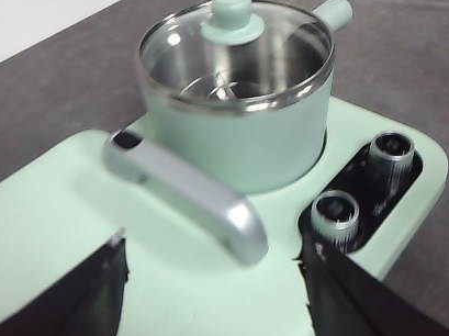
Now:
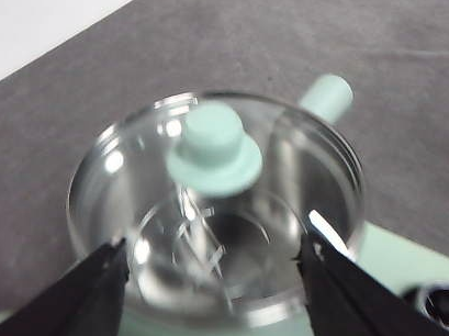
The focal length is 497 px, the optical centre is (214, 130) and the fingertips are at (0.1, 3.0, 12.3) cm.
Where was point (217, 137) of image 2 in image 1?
[234, 6]
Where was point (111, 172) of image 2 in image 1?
[170, 46]
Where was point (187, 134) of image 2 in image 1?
[215, 5]
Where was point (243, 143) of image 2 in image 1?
[252, 15]
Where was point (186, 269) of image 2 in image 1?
[213, 102]
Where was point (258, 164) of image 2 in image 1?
[261, 29]
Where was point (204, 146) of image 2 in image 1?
[225, 11]
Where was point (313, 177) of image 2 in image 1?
[306, 55]
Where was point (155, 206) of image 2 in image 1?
[199, 78]
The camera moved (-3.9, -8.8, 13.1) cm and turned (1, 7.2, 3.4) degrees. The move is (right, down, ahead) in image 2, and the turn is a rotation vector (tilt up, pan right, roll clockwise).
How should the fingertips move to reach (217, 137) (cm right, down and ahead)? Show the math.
In image 1: (234, 6)
Lens distortion: small
With the camera's turn undone = (234, 6) rotated by (-1, -7.2, -3.4) degrees = (164, 16)
Shift in y = 16 - 137 = -121 px
Pixels from centre = 16 - 130 = -114 px
Depth = (focal length * move down - pixels from centre * move ahead) / shift = (497 * (-8.8) - (-114) * 13.1) / (-121) = (-4373.6 - (-1493.4)) / (-121) = -2880.2 / (-121) = 23.8 cm
Right of the camera = (x - centre x) * depth / focal length = (217 - 214) * 23.8 / 497 = 0.1 cm
Down from the camera = (y - centre y) * depth / focal length = (137 - 130) * 23.8 / 497 = 0.3 cm
Offset = (right, down, depth) - fingertips = (0.1, 0.3, 23.8) - (0.1, 3.0, 12.3) = (0.0, -2.7, 11.5) cm
Would the fingertips close on that exact spot? no
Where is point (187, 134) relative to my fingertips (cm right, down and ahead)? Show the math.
In image 1: (215, 5)
Lens distortion: small
With the camera's turn undone = (215, 5) rotated by (-1, -7.2, -3.4) degrees = (145, 15)
Shift in y = 15 - 134 = -119 px
Pixels from centre = 15 - 130 = -115 px
Depth = (focal length * move down - pixels from centre * move ahead) / shift = (497 * (-8.8) - (-115) * 13.1) / (-119) = (-4373.6 - (-1506.5)) / (-119) = -2867.1 / (-119) = 24.1 cm
Right of the camera = (x - centre x) * depth / focal length = (187 - 214) * 24.1 / 497 = -1.3 cm
Down from the camera = (y - centre y) * depth / focal length = (134 - 130) * 24.1 / 497 = 0.2 cm
Offset = (right, down, depth) - fingertips = (-1.3, 0.2, 24.1) - (0.1, 3.0, 12.3) = (-1.4, -2.8, 11.8) cm
Would the fingertips close on that exact spot? no
